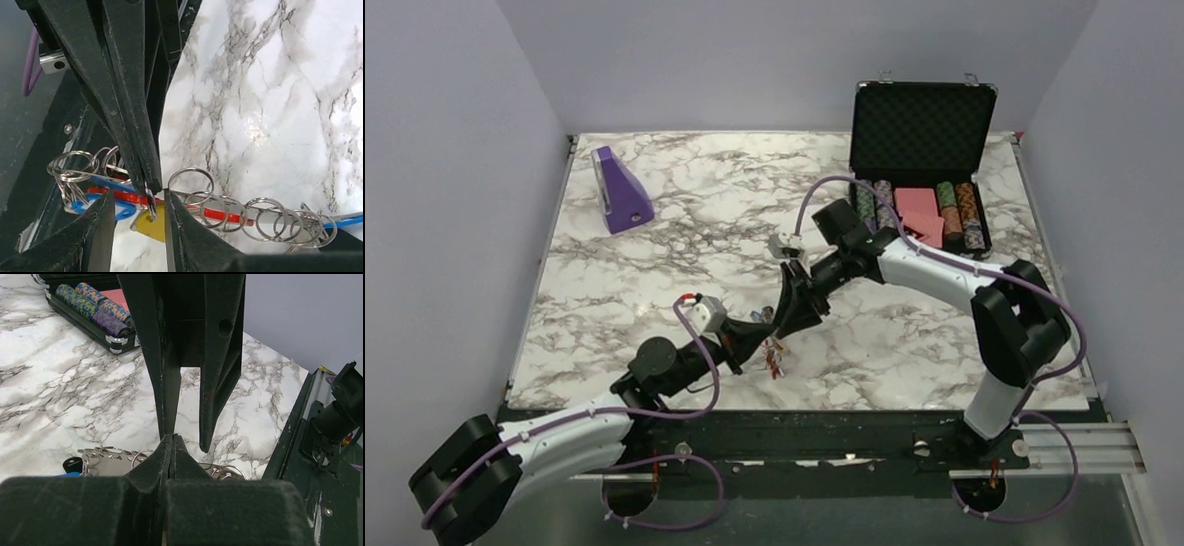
Say which is nearer to the lens: the blue-headed keys at x=353, y=220 or the point at x=192, y=33. -> the blue-headed keys at x=353, y=220
what depth is the point at x=138, y=202 at
(in cm) -> 16.4 cm
What's the camera depth reading for the point at x=63, y=17? (in cm) -> 12.2 cm
